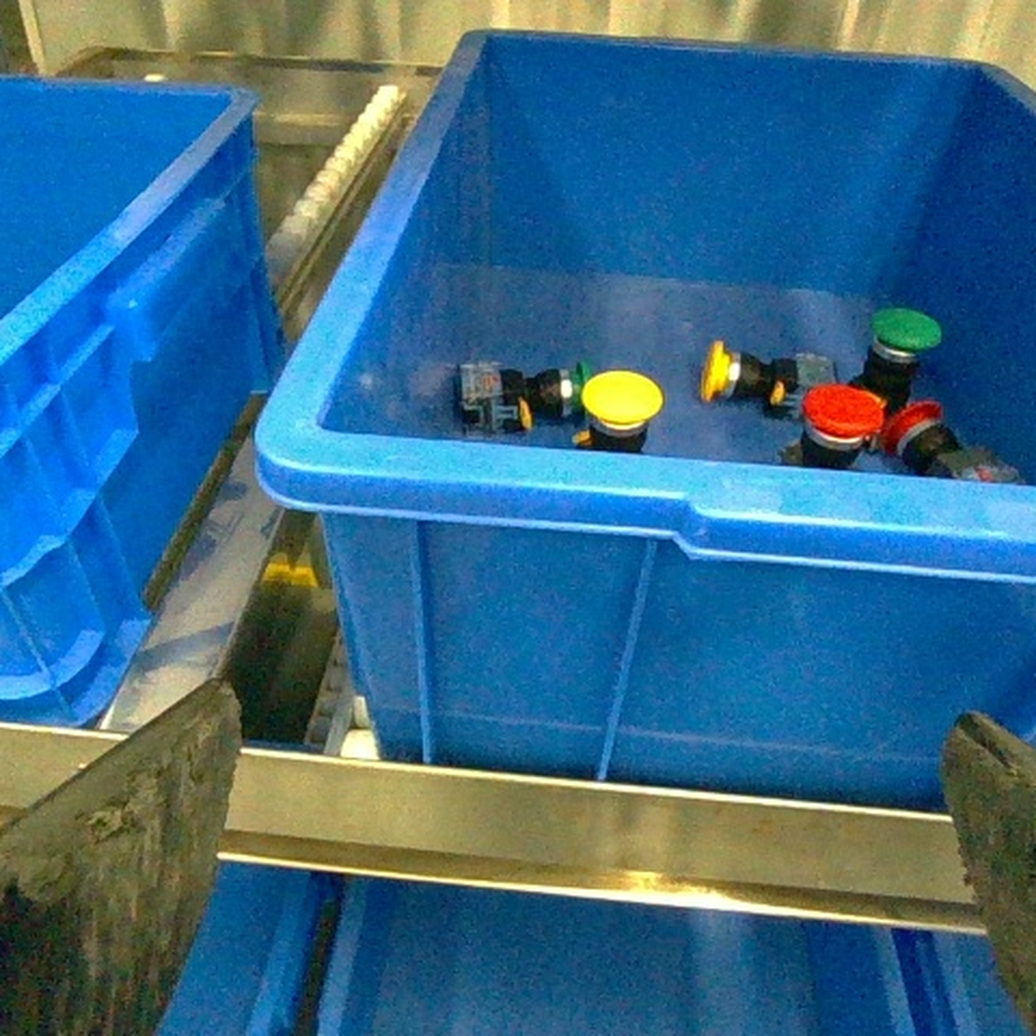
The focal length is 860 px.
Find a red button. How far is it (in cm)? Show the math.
Pixel: (842, 411)
Endpoints: (804, 406), (881, 417)
Span in the image = sqrt((881 - 804)^2 + (417 - 406)^2) = 78 px
Physical span ≈ 4.2 cm
Depth = focal length * physical span / span in the image = 860 * 4.2 / 78 = 46.3 cm
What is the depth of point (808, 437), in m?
0.477
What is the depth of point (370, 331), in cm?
30.7
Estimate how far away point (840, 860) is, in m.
0.318
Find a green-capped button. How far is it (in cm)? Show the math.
Pixel: (905, 329)
Endpoints: (875, 331), (939, 331)
Span in the image = 939 - 875 = 64 px
Physical span ≈ 3.9 cm
Depth = focal length * physical span / span in the image = 860 * 3.9 / 64 = 52.4 cm
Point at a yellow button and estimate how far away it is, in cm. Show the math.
Pixel: (618, 398)
Endpoints: (583, 399), (663, 399)
Span in the image = 663 - 583 = 80 px
Physical span ≈ 4.2 cm
Depth = focal length * physical span / span in the image = 860 * 4.2 / 80 = 45.1 cm
